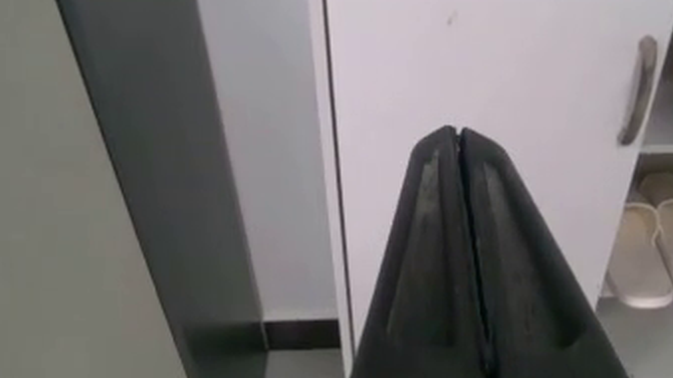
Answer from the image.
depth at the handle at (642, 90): 0.450 metres
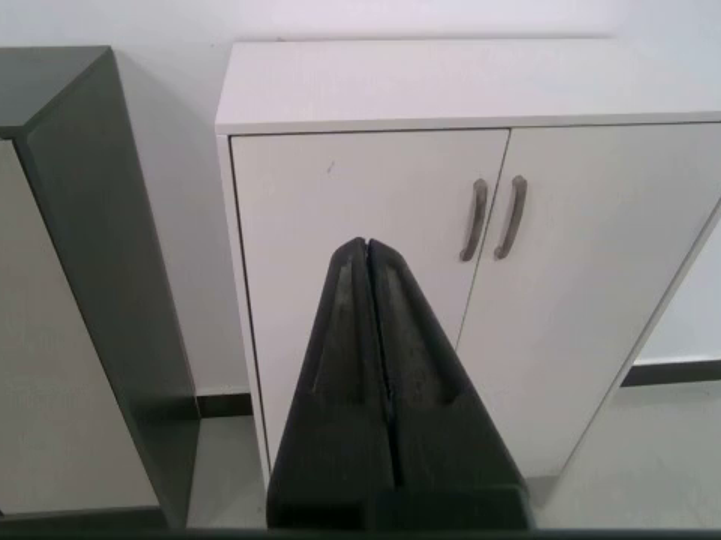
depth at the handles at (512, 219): 0.483 metres
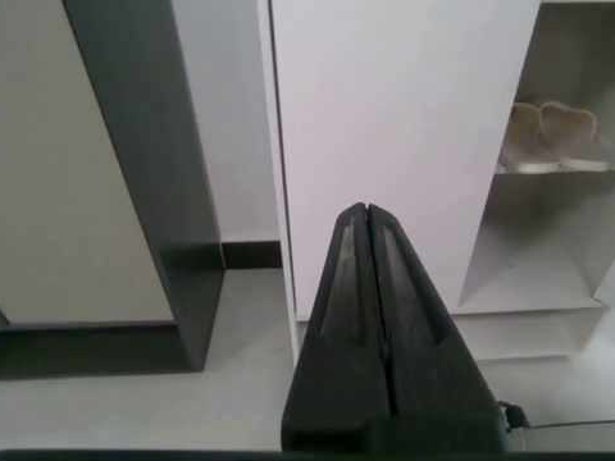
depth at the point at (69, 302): 0.592 metres
